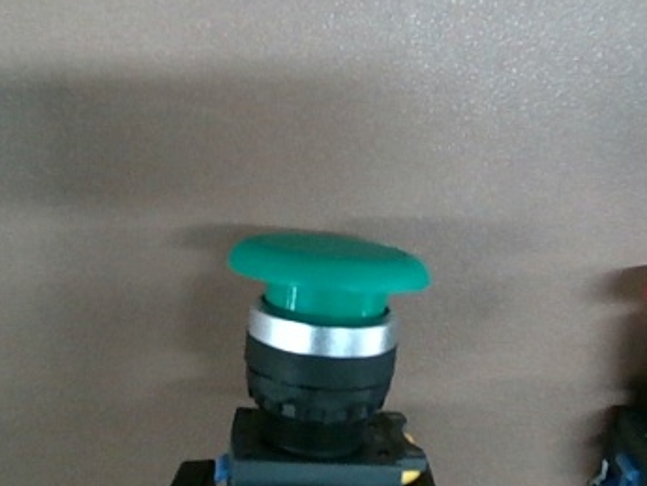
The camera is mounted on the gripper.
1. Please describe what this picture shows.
The picture shows a push button with a green mushroom-shaped cap, a silver ring and a black body against a plain greyish-brown surface, with part of another dark object at the right edge.
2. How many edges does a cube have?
Twelve edges
3. depth from camera for pixel column 171, row 104
[cm] Reply in plain English.
Estimated at 16 cm.
4. Verify: the green-capped push button at column 319, row 419 has smaller depth from the camera than pixel column 25, row 207.
Yes.
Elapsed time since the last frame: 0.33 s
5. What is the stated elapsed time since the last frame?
The stated elapsed time is 0.33 s.
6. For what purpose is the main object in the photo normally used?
It is normally pressed by hand to operate an electrical circuit or a machine.
7. Where along the depth axis is pixel column 66, row 77, counting from the camera in cm? Reply in plain English.
It's 16 cm away.
